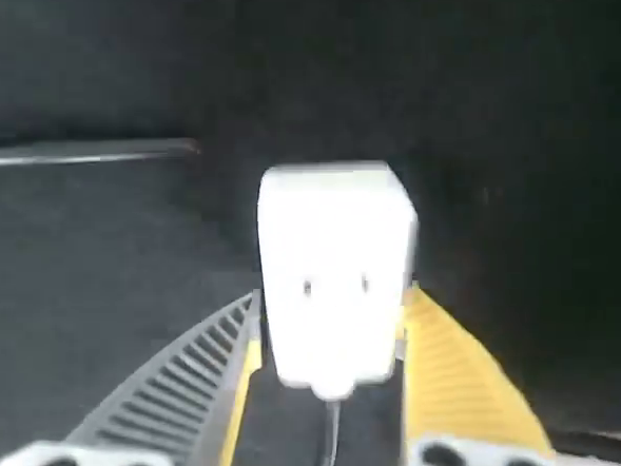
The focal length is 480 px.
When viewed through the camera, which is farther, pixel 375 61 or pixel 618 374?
pixel 618 374

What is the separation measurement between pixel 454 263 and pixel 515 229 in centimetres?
1.8

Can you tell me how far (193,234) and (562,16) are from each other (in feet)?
0.33

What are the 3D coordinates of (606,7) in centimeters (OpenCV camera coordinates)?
(6.5, -4.9, 10.6)

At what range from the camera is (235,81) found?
11.1 cm

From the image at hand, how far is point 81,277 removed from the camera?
0.13m

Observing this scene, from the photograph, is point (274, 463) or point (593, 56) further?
point (274, 463)

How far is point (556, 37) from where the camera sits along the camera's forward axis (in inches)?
4.29

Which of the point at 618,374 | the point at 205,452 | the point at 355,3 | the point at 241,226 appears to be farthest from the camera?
the point at 618,374

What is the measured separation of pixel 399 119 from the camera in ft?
0.38

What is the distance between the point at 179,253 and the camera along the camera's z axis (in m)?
0.13

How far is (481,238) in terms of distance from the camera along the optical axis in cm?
13.2

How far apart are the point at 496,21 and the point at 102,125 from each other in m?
0.09

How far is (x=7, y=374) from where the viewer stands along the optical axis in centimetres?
15.0

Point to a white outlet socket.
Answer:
[334,264]

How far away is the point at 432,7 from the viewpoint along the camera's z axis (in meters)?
0.10

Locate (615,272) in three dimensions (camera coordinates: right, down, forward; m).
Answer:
(0.085, 0.011, 0.138)
